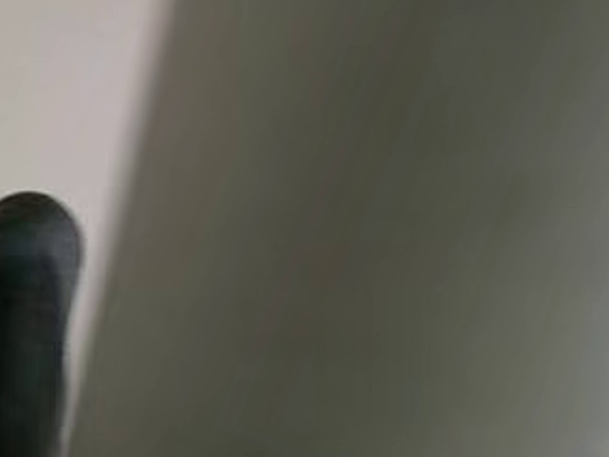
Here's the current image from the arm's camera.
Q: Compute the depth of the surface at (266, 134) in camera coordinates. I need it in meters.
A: 0.064 m
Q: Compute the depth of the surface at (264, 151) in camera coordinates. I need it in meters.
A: 0.063 m
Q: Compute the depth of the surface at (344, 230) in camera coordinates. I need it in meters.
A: 0.062 m
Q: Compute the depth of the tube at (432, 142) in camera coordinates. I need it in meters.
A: 0.060 m
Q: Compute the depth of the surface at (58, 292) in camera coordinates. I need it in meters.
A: 0.078 m
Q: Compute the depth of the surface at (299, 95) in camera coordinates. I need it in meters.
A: 0.061 m
